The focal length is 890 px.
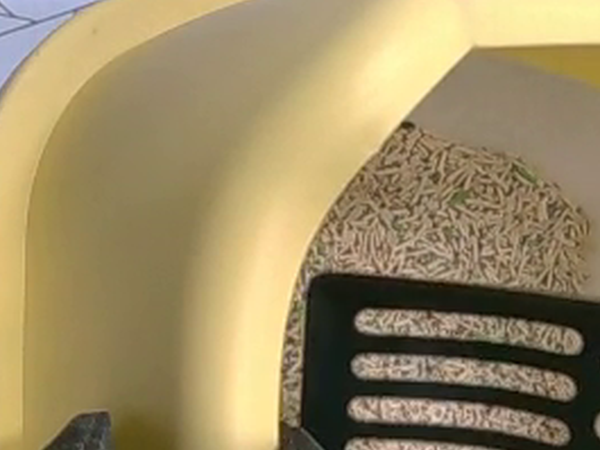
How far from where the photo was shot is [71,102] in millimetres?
180

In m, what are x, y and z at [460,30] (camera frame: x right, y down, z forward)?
(0.024, -0.030, 0.145)

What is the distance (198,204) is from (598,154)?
0.213m

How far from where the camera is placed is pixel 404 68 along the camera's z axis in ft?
0.449

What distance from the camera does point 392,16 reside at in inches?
5.48

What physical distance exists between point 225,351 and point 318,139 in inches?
1.32

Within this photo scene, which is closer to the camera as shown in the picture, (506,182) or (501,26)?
(501,26)

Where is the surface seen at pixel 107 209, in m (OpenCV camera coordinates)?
(-0.034, -0.003, 0.155)

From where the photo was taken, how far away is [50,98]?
0.586 feet

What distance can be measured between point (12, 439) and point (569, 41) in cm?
12.6

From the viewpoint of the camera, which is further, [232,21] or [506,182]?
[506,182]

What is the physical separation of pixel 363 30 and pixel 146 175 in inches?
1.63

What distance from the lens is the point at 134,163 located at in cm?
15.2

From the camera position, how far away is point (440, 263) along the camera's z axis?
12.97 inches

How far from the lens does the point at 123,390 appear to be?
5.53 inches

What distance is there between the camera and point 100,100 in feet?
0.569

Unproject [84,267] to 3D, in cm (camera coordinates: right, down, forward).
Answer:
(-3.9, 0.8, 15.7)

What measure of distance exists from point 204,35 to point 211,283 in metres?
0.058

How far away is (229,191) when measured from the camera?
0.132 m

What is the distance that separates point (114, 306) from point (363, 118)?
5.1cm
